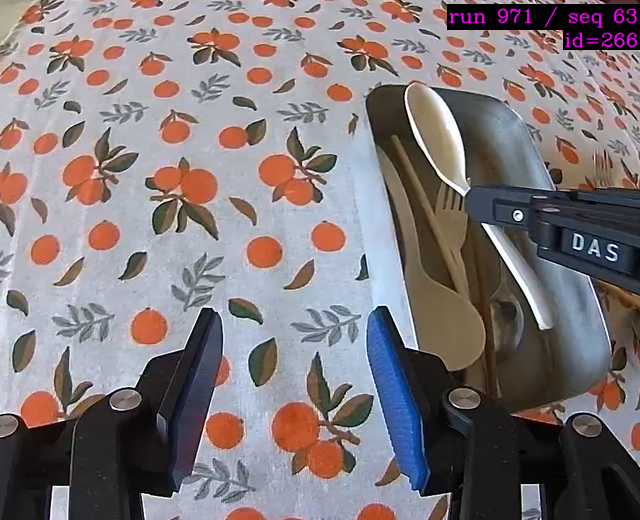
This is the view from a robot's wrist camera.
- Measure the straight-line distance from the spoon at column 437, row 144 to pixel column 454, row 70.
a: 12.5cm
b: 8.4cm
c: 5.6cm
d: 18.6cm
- d: 18.6cm
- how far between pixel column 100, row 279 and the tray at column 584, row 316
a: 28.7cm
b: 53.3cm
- a: 28.7cm
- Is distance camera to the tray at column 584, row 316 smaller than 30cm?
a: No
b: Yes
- b: Yes
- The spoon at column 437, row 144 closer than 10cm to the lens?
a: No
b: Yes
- a: No
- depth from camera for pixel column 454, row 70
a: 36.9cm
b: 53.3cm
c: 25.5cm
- a: 36.9cm
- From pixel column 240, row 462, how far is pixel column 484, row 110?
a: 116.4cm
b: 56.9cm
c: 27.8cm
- c: 27.8cm
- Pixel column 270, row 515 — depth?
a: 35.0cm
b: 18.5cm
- b: 18.5cm
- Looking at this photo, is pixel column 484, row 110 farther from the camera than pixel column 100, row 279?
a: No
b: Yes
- b: Yes
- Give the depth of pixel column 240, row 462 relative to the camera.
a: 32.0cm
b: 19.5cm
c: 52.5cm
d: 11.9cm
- b: 19.5cm
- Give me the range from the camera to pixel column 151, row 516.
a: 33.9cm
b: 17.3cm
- b: 17.3cm
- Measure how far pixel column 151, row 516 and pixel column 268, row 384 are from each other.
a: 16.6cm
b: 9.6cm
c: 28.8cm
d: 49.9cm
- b: 9.6cm
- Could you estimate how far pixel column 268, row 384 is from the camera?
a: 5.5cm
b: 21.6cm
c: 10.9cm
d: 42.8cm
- b: 21.6cm
